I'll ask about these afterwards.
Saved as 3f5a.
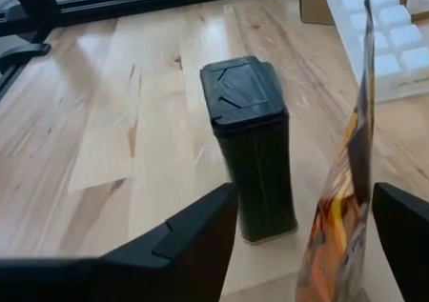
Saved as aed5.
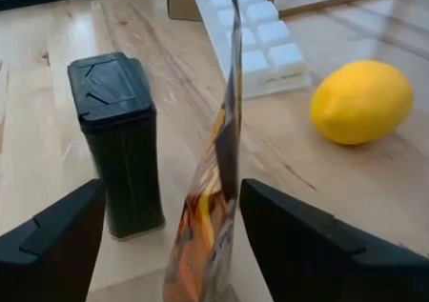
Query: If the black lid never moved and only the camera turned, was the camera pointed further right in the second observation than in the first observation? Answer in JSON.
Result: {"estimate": "yes"}
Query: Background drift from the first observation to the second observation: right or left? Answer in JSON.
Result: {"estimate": "left"}
